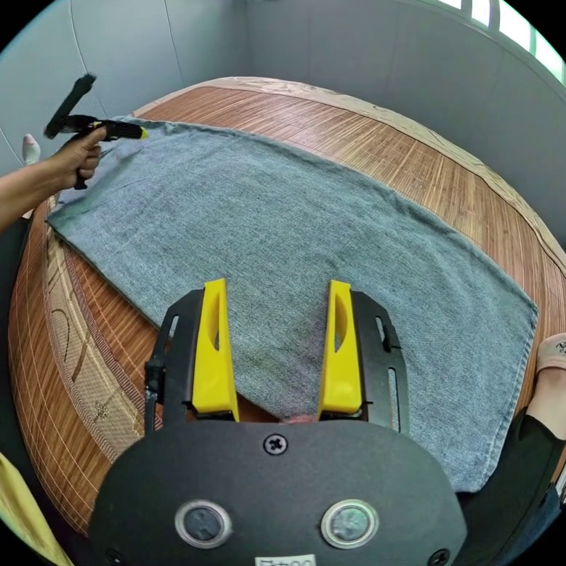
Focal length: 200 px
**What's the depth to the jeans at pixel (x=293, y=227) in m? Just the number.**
0.181

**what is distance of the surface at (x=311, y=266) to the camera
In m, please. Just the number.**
0.162

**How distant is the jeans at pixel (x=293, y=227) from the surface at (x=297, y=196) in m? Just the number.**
0.043

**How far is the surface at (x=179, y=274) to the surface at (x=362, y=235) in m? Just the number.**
0.169

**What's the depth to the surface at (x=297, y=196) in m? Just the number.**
0.198

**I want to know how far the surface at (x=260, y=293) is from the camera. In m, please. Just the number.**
0.154

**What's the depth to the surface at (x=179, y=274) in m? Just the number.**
0.168

